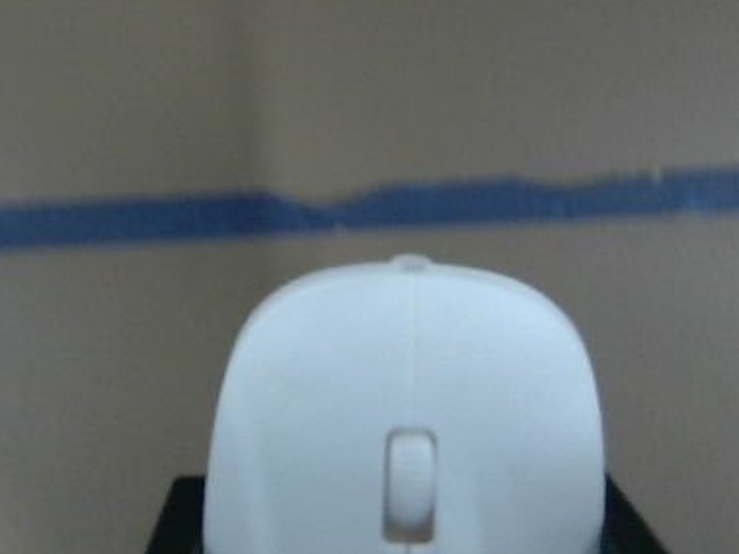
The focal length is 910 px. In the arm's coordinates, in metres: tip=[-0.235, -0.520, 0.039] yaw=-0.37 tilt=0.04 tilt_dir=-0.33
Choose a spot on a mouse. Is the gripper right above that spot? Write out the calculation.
Mouse: pixel (404, 500)
Where the gripper would land: (386, 515)
Offset right in the image ≈ 0.001 m
Offset up in the image ≈ 0.015 m
Image right, in the arm's axes = (cos(yaw), sin(yaw)) = (cos(-0.37), sin(-0.37)) = (0.932, -0.362)
Image up, in the arm's axes = (-sin(yaw), cos(yaw)) = (0.362, 0.932)
Move = offset right · image right + offset up · image up = 0.001 · (0.932, -0.362) + 0.015 · (0.362, 0.932) = (0.006, 0.014) m
Target = tip + move = (-0.235, -0.520) + (0.006, 0.014) = (-0.229, -0.506) m
Length of the move = √(0.006² + 0.014²) = 0.015 m
Lined up (within 0.02 m)? 0.015 < 0.02, so yes
